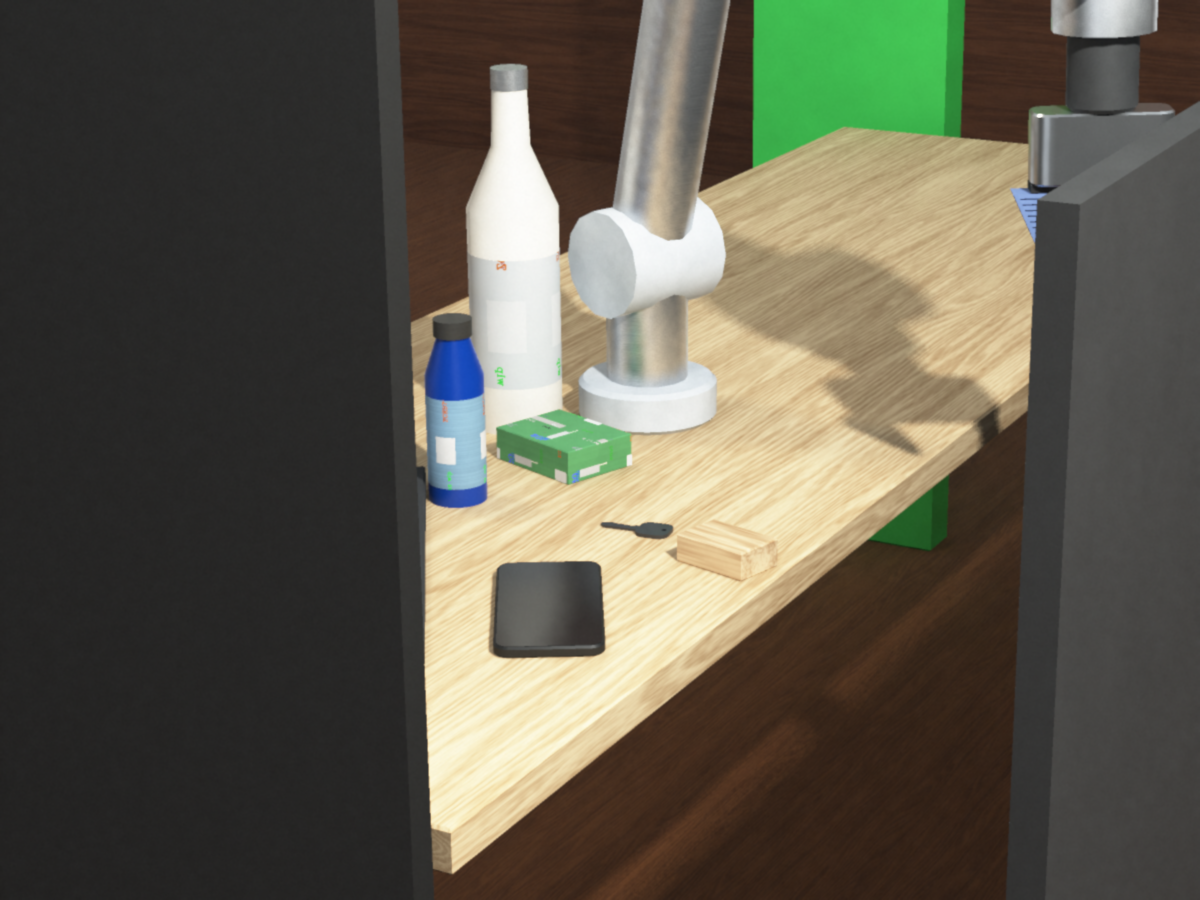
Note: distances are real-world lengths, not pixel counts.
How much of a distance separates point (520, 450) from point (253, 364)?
0.688 meters

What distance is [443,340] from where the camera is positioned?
1.860 meters

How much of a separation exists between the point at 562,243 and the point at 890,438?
3120mm

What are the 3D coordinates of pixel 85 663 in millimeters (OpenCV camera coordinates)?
(-297, 123, 1423)

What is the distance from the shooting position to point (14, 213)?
4.422 ft

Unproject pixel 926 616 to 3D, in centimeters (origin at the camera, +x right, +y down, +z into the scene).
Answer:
(42.6, 21.7, 321.7)

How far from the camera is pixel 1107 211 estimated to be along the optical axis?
113.0 centimetres

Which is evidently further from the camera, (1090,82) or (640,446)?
(640,446)

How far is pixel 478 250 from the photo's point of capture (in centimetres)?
201.3

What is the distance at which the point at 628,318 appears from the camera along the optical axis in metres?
2.042

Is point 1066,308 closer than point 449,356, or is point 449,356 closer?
point 1066,308

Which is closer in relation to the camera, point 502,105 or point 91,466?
point 91,466

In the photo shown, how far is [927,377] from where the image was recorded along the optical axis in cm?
219.0

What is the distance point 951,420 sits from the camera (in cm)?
207.5

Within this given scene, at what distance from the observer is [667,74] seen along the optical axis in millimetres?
1943

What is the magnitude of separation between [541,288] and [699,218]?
14.5 cm

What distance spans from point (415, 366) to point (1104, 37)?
835mm
